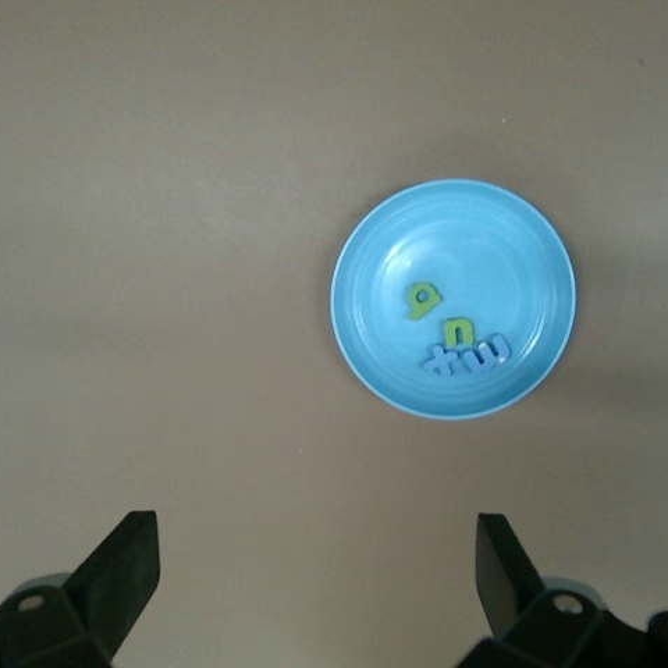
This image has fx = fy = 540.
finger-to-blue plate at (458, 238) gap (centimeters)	33.7
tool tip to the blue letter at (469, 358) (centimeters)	32.5
